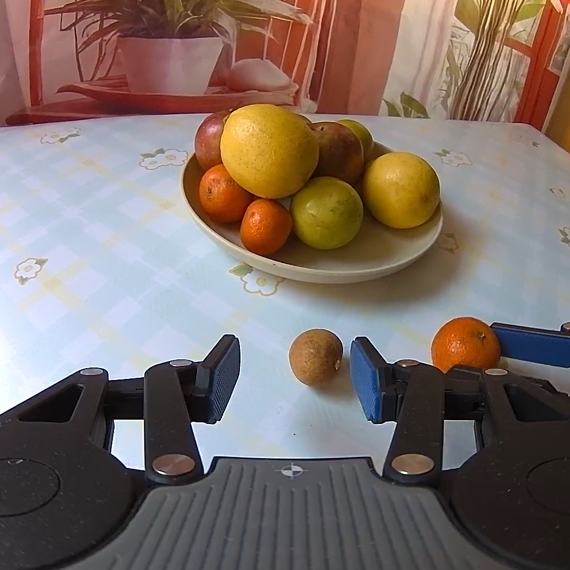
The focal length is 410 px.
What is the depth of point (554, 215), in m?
0.335
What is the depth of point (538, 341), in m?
0.171
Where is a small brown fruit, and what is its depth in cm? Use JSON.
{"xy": [316, 357], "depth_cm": 17.2}
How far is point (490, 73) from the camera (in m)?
0.554
